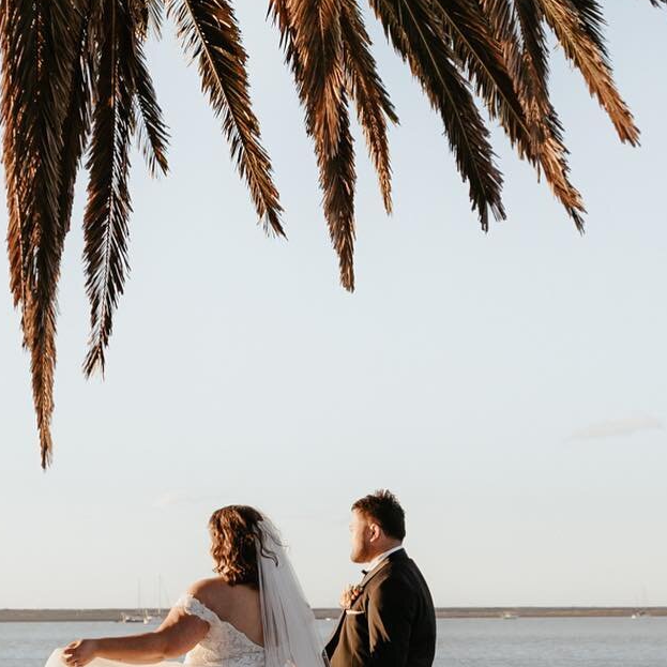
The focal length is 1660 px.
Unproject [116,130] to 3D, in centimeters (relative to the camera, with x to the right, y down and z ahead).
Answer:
(-123, -115, 932)

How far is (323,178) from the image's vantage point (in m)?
8.49

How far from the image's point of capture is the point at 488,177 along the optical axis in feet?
26.3

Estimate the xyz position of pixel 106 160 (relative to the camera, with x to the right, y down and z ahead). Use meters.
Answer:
(-1.27, -0.97, 9.24)

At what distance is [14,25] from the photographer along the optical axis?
7.37 metres

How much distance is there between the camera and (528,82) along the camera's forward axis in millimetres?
7746

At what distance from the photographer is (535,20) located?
25.9 ft

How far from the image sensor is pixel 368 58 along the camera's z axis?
27.3ft

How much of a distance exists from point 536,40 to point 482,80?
1.24ft

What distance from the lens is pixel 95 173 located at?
364 inches

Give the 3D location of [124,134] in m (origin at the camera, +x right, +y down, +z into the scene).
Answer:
(-1.19, -1.14, 9.41)

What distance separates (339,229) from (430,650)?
87.4 inches

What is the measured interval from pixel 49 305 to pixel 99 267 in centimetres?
157

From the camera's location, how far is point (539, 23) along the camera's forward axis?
7.97 meters

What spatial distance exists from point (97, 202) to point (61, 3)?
2182 millimetres

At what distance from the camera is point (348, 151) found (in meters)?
8.50
